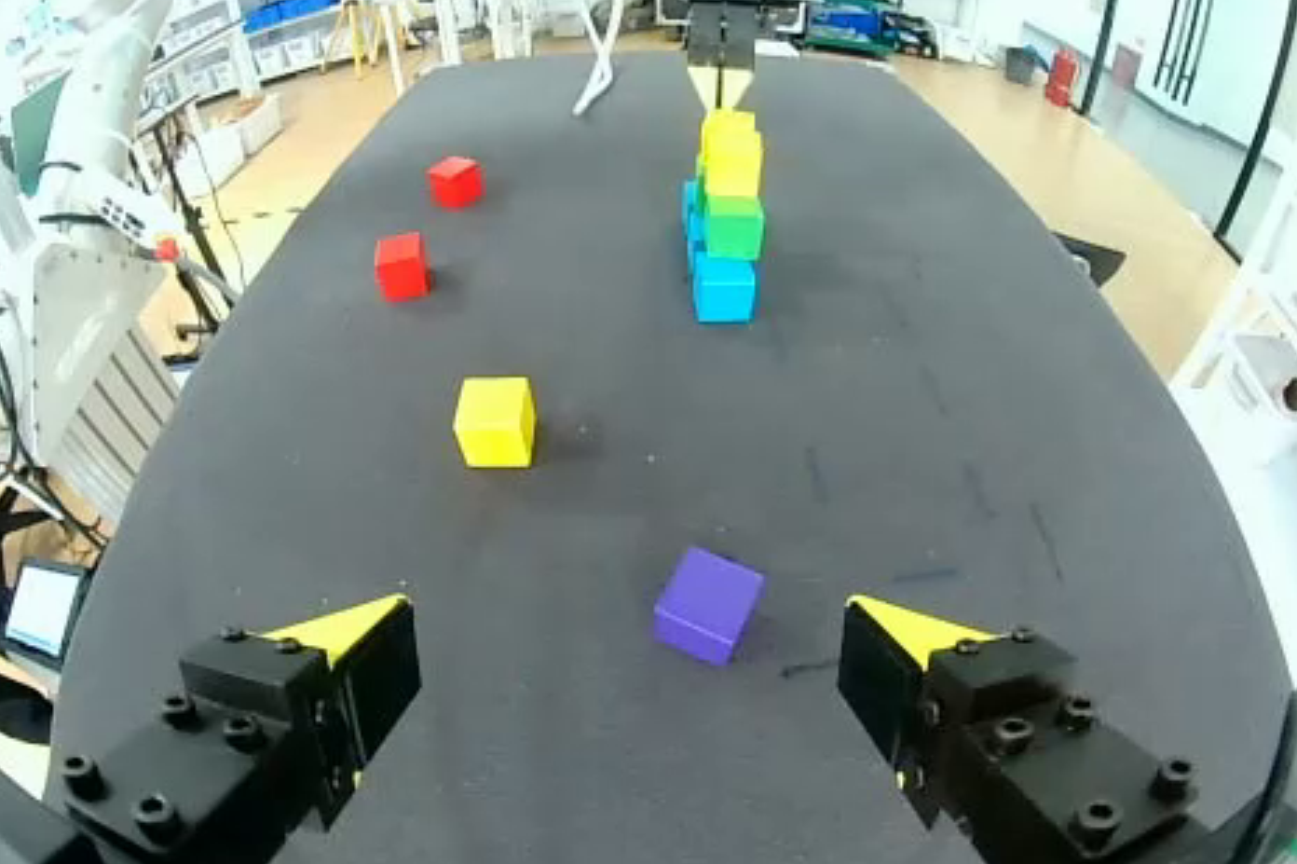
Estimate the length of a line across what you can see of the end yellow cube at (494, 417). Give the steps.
Real size: about 3.9 cm
Opposite edges: (494, 378), (494, 465)
Size in pixels = 465 - 378 = 87 px
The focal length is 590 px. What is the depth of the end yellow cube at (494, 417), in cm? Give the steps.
Depth = focal length * real size / size in pixels = 590 * 3.9 / 87 = 26.4 cm
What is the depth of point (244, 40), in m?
2.569
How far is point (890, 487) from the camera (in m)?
0.257
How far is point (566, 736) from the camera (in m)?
0.187
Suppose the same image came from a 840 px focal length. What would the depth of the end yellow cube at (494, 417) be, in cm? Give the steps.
Depth = focal length * real size / size in pixels = 840 * 3.9 / 87 = 37.7 cm
